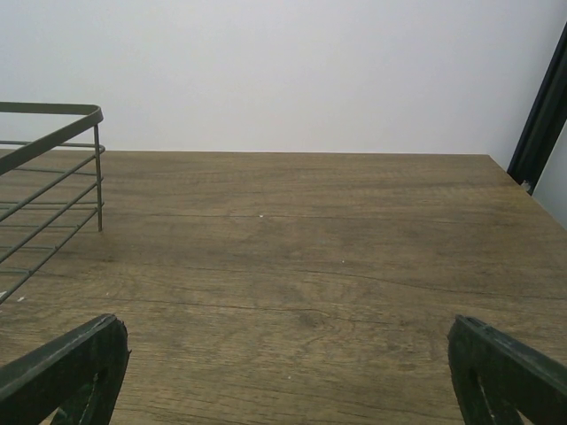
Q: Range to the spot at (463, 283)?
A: It's roughly 27.7 cm from the lens.
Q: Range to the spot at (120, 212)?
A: It's roughly 37.3 cm from the lens.
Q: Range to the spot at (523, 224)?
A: It's roughly 34.3 cm from the lens.
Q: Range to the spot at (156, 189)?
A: It's roughly 41.6 cm from the lens.
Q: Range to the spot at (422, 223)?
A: It's roughly 34.8 cm from the lens.
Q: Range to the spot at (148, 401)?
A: It's roughly 20.1 cm from the lens.
